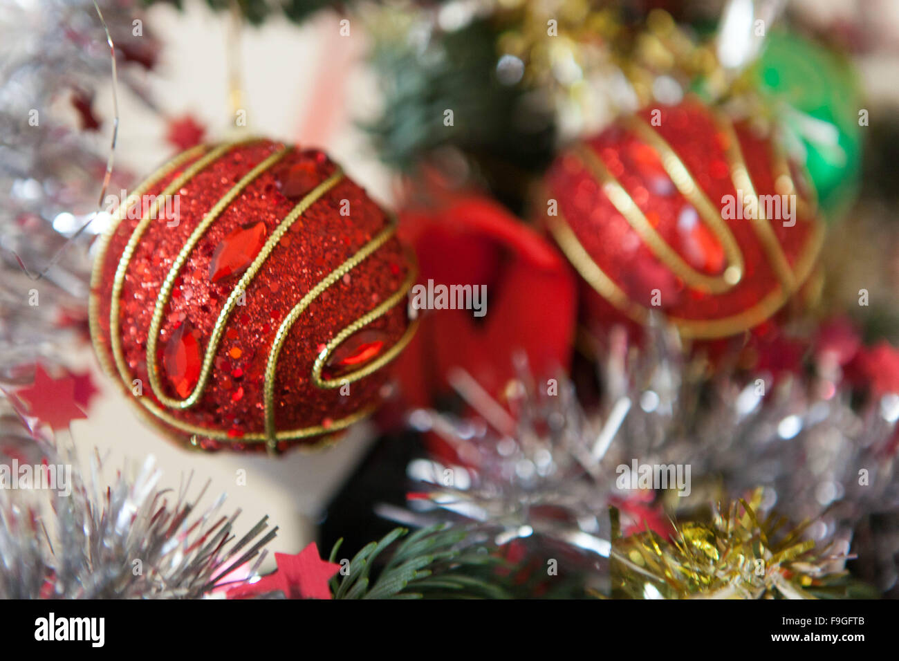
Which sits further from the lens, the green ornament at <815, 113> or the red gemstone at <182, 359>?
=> The green ornament.
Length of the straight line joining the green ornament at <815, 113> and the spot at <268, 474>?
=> 23.4 cm.
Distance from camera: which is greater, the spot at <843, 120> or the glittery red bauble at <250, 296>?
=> The spot at <843, 120>.
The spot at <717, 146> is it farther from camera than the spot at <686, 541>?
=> Yes.
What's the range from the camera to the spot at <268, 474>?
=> 34.9 cm.
